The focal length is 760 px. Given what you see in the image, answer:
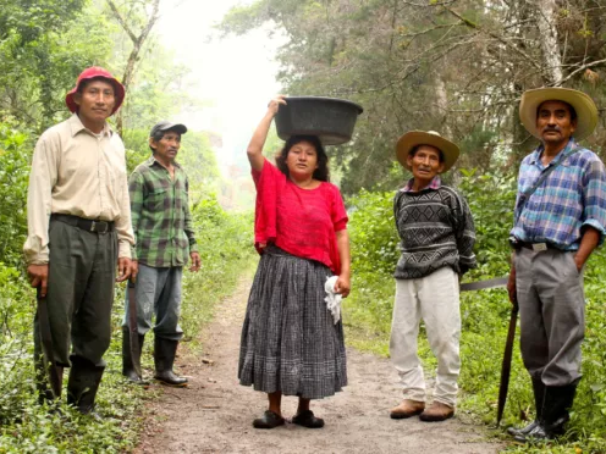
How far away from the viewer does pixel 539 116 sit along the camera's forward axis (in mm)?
4799

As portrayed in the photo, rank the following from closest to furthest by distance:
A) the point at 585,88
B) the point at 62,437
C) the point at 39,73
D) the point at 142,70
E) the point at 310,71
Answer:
the point at 62,437
the point at 585,88
the point at 39,73
the point at 310,71
the point at 142,70

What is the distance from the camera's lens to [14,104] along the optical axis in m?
15.9

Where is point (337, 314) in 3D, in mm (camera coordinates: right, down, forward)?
(242, 604, 5233)

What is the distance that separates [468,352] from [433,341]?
5.52ft

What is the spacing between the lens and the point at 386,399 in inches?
246

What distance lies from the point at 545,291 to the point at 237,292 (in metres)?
9.78

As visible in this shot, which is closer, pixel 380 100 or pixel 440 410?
pixel 440 410

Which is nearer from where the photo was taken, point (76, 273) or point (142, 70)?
point (76, 273)

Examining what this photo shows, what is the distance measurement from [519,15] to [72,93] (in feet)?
31.0

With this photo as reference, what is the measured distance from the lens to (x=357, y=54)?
16.8 metres

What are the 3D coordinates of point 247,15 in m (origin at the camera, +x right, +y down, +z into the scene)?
(-1.82, -6.97, 25.03)

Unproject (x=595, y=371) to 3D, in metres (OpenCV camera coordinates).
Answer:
(1.91, 0.95, 4.86)

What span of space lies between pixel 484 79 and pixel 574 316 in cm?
743

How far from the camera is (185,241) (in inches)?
261

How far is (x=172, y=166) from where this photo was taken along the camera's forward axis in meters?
6.68

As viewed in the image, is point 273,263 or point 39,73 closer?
point 273,263

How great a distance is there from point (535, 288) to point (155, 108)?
3896cm

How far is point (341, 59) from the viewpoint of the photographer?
17399 mm

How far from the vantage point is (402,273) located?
5645mm

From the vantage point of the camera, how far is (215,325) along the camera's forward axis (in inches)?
400

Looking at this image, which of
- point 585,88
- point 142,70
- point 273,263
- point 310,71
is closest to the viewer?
point 273,263

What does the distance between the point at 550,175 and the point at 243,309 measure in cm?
770
